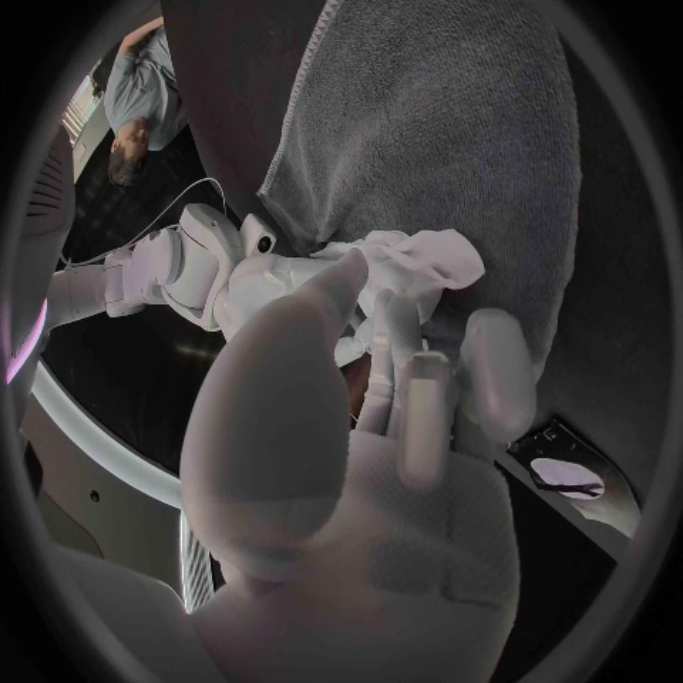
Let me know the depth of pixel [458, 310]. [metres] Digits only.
0.120
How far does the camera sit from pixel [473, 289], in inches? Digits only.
3.9
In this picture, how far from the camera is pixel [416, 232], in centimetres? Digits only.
10.1
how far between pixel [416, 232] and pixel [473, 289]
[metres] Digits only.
0.043
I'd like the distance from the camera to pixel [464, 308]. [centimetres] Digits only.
11.4
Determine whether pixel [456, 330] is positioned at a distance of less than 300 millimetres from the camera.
Yes
